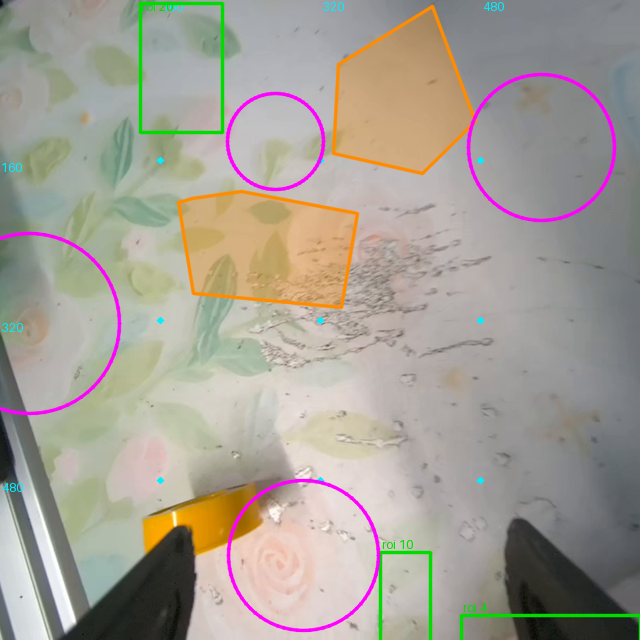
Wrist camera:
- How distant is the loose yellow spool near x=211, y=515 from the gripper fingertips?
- 9.7 cm
